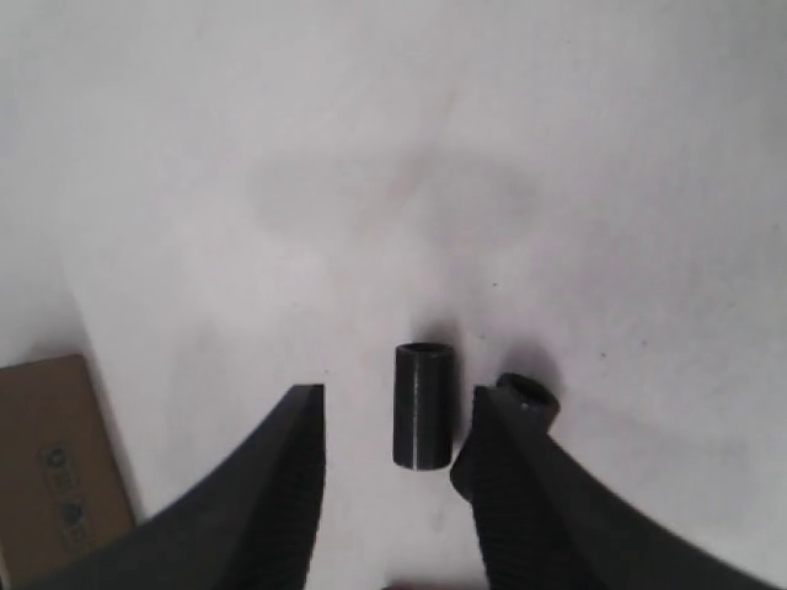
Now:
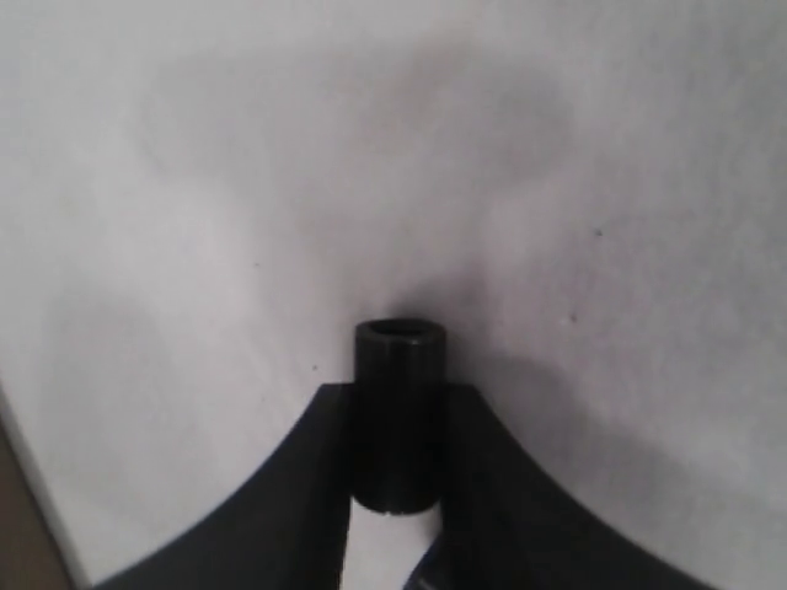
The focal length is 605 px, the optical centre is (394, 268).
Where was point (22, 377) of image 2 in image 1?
[149, 355]
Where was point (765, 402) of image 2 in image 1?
[584, 361]
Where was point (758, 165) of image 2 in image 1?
[574, 227]
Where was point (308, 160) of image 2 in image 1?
[337, 218]
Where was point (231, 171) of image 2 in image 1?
[292, 223]
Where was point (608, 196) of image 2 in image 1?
[500, 242]
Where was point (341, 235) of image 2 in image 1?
[354, 263]
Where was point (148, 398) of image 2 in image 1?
[231, 368]
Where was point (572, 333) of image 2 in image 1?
[483, 322]
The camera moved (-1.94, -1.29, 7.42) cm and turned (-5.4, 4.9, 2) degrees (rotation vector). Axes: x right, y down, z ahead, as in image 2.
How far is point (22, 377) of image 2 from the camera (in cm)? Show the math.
Same point in image 1: (149, 355)
Lens distortion: small
With the camera's turn undone = (149, 355) rotated by (5.4, -4.9, -2) degrees = (92, 309)
Disparity in x = 92 - 22 = 70 px
Pixels from centre = 92 - 394 = -302 px
Depth = (focal length * move right - pixels from centre * move ahead) / disparity = (605 * (-1.94) - (-302) * 7.42) / 70 = (-1173.7 - (-2240.84)) / 70 = 1067.14 / 70 = 15.2 cm
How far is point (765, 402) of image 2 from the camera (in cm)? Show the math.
Same point in image 1: (584, 361)
Lens distortion: small
With the camera's turn undone = (584, 361) rotated by (5.4, -4.9, -2) degrees = (529, 296)
Disparity in x = 529 - 765 = -236 px
Pixels from centre = 529 - 394 = 135 px
Depth = (focal length * move right - pixels from centre * move ahead) / disparity = (605 * (-1.94) - 135 * 7.42) / (-236) = (-1173.7 - 1001.7) / (-236) = -2175.4 / (-236) = 9.2 cm
